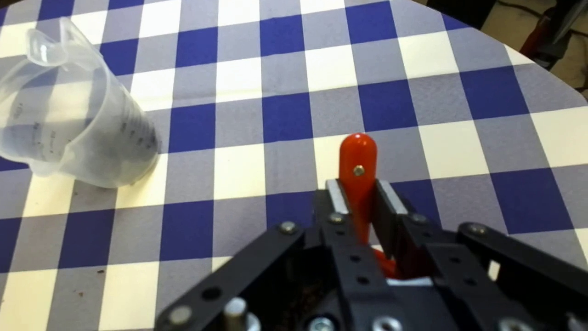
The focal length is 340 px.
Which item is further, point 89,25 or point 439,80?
point 89,25

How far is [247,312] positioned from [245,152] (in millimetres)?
199

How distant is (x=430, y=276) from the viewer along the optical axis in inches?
3.95

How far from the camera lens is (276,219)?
0.253 m

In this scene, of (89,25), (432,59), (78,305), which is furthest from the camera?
(89,25)

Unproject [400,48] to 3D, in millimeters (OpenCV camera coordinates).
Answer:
(93, -101, 292)

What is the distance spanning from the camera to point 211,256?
0.819 ft

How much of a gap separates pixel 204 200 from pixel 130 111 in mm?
84

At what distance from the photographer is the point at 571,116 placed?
0.822 ft

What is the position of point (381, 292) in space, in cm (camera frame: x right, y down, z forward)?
(2.2, 3.1, 8.3)

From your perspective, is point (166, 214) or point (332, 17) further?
point (332, 17)

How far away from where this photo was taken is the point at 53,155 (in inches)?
10.06

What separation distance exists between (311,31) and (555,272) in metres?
0.269

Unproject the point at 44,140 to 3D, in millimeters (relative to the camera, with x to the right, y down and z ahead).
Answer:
(-186, -19, 253)

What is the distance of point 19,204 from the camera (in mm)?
286

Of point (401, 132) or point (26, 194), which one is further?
point (26, 194)

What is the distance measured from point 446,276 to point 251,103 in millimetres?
231

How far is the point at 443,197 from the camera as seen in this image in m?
0.243

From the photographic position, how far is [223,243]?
25.2cm

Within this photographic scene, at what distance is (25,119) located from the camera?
238mm

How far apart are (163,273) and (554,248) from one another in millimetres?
270

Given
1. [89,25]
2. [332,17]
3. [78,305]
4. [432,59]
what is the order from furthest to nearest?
[89,25] → [332,17] → [432,59] → [78,305]

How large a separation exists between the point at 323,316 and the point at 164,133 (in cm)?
24.9
